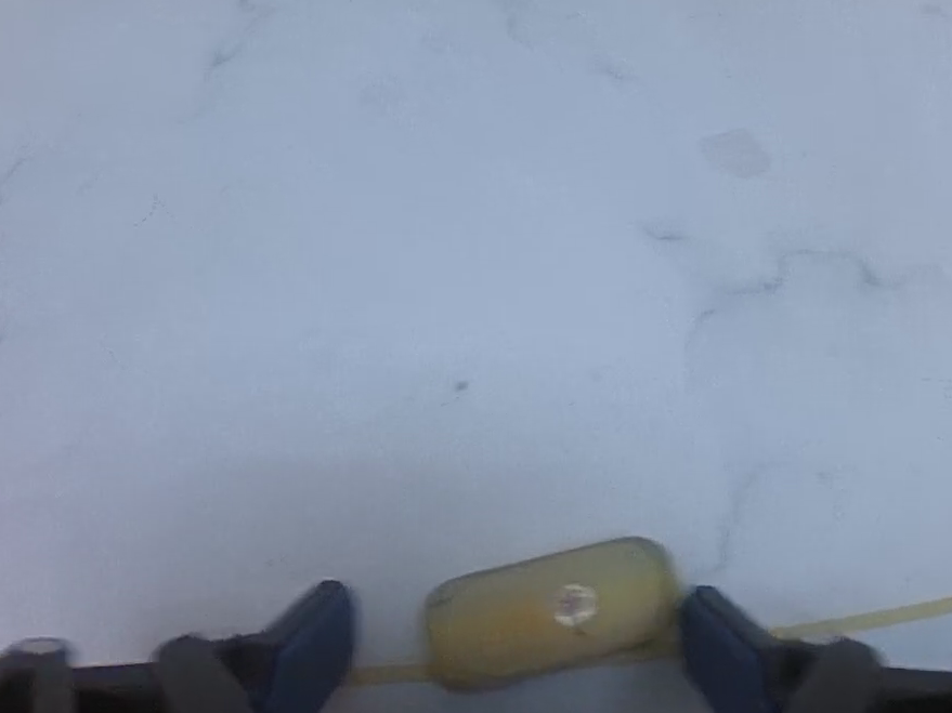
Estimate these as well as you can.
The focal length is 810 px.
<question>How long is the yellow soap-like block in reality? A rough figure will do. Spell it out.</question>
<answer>fifty-two millimetres</answer>
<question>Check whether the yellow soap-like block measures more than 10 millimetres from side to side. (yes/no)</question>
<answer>yes</answer>
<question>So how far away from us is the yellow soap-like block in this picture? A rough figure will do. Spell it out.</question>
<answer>one hundred fifty-three millimetres</answer>
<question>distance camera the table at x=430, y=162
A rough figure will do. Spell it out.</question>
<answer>two hundred eleven millimetres</answer>
